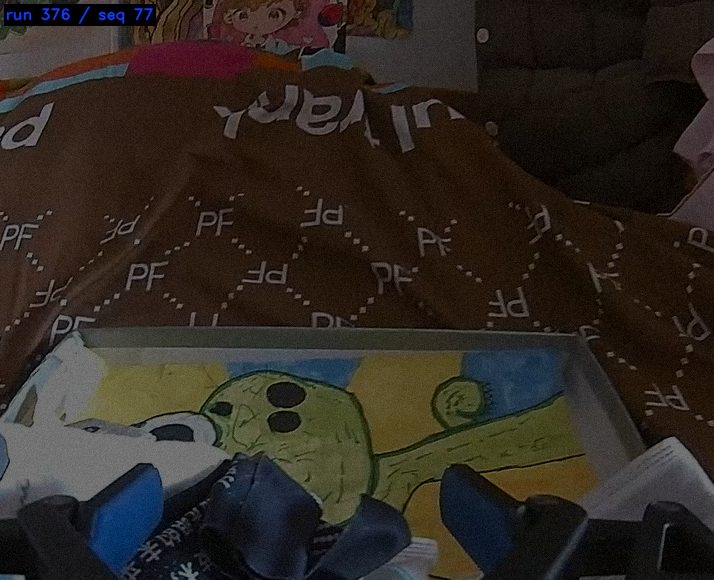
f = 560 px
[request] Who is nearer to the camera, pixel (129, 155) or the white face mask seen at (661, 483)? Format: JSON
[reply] {"value": "white face mask seen at (661, 483)"}
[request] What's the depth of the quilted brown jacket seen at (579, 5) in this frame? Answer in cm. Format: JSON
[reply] {"value_cm": 57.5}
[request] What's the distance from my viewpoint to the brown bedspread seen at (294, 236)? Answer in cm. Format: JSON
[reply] {"value_cm": 43.4}
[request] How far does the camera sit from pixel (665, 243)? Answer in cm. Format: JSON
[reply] {"value_cm": 37.1}
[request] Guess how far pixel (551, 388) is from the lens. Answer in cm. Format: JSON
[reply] {"value_cm": 34.3}
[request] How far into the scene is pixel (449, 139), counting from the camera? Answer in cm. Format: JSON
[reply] {"value_cm": 48.9}
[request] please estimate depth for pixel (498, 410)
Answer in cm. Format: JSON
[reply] {"value_cm": 33.2}
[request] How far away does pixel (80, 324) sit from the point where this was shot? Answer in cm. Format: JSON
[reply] {"value_cm": 37.4}
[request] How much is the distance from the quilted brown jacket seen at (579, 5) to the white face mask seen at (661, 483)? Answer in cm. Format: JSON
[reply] {"value_cm": 59.8}
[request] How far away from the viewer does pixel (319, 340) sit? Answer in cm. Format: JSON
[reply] {"value_cm": 36.9}
